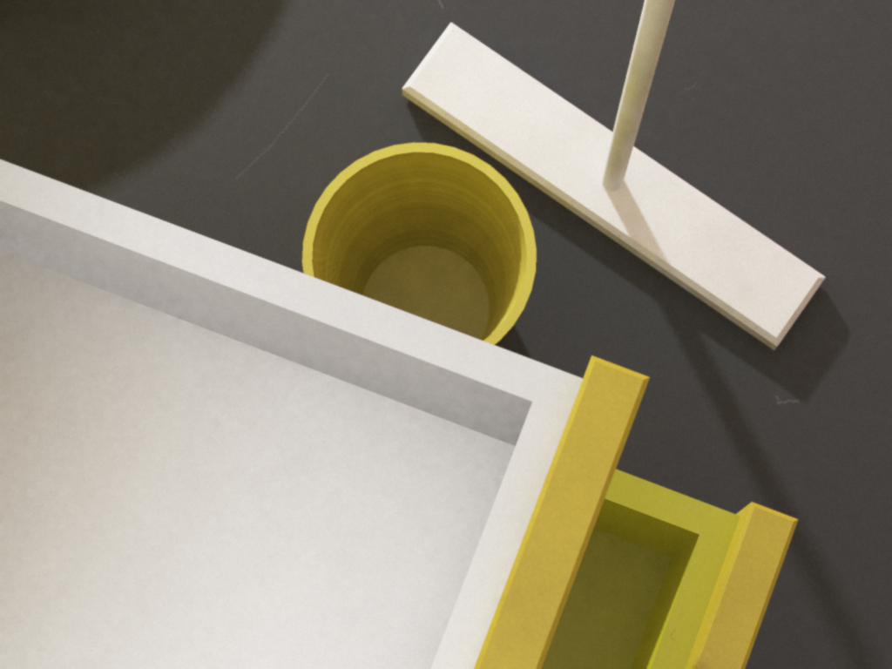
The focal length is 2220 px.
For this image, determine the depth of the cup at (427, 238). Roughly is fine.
About 0.78 metres
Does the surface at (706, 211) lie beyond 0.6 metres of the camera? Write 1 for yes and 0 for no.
1
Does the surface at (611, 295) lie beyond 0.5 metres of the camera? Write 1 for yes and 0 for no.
1
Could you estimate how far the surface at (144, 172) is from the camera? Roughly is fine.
About 0.79 metres
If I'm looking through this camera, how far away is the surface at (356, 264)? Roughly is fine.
About 0.76 metres
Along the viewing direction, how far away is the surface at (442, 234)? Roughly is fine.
About 0.77 metres
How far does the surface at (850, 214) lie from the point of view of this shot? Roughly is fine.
About 0.79 metres
